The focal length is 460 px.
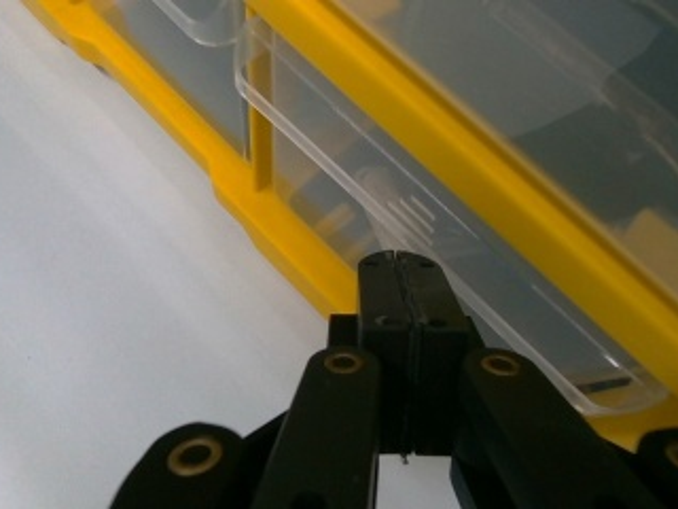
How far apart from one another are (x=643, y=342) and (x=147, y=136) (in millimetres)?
204

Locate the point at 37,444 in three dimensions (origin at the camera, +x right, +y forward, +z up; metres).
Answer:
(-0.103, 0.158, -0.065)

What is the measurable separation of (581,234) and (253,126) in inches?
3.96

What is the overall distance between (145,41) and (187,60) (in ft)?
0.101

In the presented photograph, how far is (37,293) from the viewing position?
0.177m

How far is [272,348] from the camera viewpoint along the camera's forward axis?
0.181 meters

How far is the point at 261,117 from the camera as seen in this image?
0.140 meters

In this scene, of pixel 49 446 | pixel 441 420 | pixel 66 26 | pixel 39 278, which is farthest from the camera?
pixel 66 26

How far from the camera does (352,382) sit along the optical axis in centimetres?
6.9

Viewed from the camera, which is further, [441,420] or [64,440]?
[64,440]

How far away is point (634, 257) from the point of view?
7.5 centimetres

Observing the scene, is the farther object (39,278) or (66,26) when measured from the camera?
(66,26)

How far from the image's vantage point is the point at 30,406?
0.531ft

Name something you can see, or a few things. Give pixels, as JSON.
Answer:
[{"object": "clear drawer", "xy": [409, 213]}]

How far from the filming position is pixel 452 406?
0.261ft

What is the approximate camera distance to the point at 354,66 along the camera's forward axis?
0.289 feet

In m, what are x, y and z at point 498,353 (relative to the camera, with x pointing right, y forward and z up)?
(0.027, 0.075, -0.016)

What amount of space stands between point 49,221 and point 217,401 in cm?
10.1
